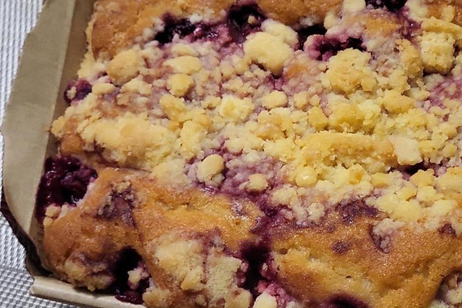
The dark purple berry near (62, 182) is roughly 2.2 centimetres across.
